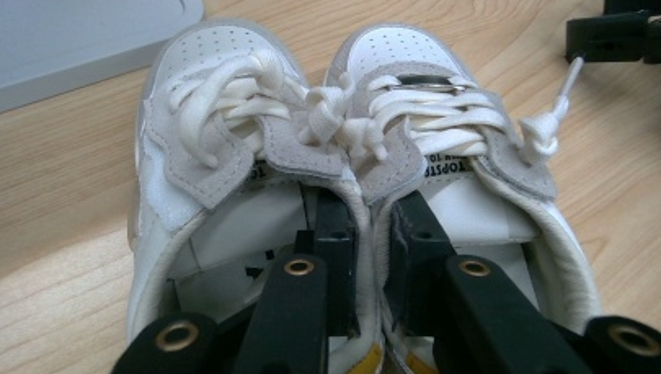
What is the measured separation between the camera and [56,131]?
0.522 feet

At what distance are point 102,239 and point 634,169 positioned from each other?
268 millimetres

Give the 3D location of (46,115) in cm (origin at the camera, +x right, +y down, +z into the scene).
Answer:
(-13.0, -3.3, 16.2)

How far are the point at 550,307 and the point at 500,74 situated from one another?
156 mm

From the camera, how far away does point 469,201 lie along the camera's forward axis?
0.098m

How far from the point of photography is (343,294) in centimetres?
7.7

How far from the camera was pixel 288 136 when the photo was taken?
9.1 centimetres

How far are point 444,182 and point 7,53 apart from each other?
0.656ft

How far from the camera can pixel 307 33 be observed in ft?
0.669

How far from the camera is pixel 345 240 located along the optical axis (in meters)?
0.075

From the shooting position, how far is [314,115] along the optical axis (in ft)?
0.301

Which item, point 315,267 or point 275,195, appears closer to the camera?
point 315,267

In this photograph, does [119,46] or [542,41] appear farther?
[542,41]

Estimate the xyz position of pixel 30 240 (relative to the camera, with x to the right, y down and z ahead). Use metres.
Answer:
(-0.119, 0.021, 0.139)

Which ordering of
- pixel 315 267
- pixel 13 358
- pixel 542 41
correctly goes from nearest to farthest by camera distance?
pixel 315 267 → pixel 13 358 → pixel 542 41

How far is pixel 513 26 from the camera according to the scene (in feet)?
0.756

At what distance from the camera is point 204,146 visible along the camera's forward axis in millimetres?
88

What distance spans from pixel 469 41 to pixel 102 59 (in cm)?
20.3

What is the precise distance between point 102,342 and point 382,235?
11.3 centimetres

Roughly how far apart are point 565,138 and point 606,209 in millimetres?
44

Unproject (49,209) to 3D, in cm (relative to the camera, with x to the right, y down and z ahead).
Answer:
(-11.6, 0.9, 14.5)

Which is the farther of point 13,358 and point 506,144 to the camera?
point 13,358

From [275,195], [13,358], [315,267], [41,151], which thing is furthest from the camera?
[41,151]
